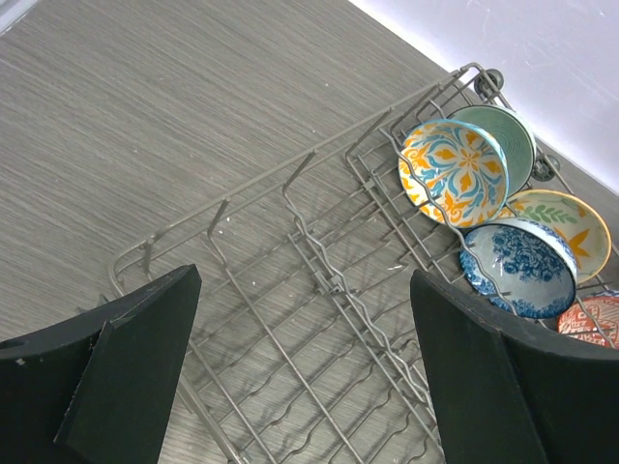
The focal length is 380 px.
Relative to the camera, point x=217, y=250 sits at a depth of 337 mm.
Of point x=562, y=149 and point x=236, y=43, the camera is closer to point x=236, y=43.
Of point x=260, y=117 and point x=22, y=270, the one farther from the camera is point x=260, y=117.
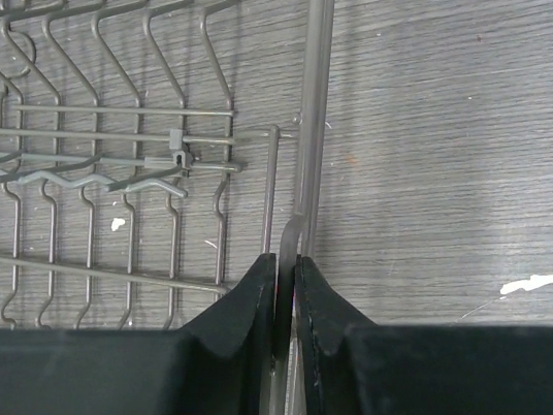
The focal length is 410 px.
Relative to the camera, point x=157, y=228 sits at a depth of 247 mm.
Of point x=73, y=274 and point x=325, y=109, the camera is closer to point x=325, y=109.
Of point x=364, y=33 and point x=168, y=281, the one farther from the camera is point x=168, y=281.
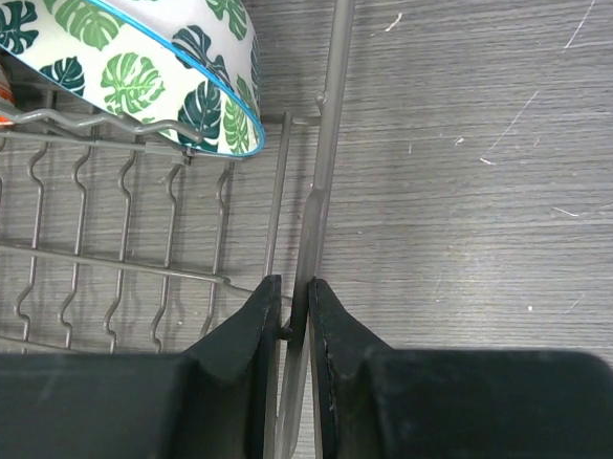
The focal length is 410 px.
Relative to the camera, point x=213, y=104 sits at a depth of 203 mm.
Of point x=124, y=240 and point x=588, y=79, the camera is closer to point x=588, y=79.
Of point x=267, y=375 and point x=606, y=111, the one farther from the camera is point x=606, y=111.
